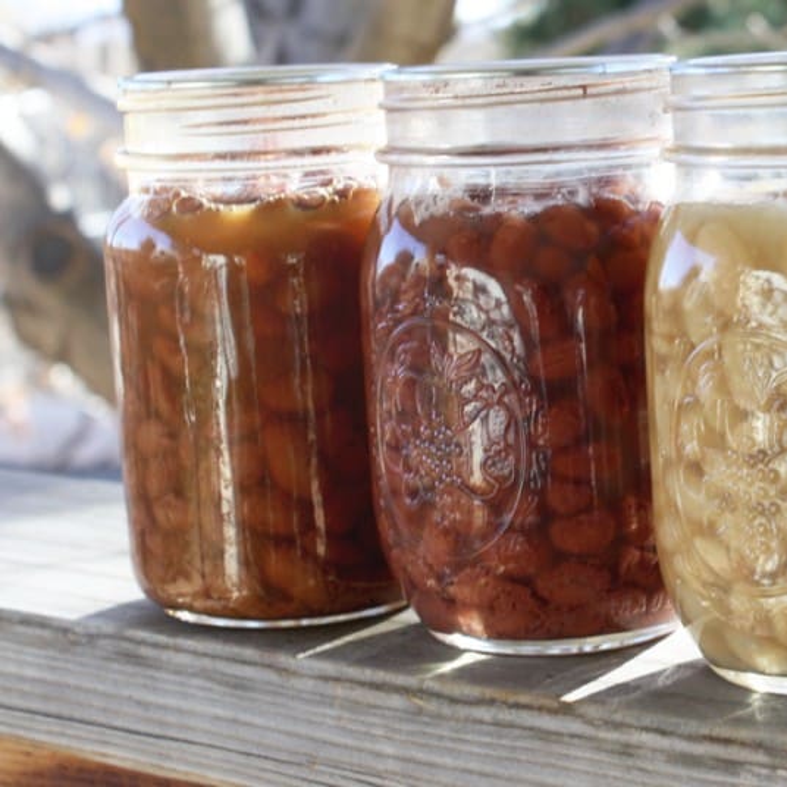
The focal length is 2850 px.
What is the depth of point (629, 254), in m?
0.608
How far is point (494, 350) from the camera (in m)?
0.599
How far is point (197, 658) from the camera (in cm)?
64.3
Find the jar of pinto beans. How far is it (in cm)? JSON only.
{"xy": [519, 350], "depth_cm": 59.8}
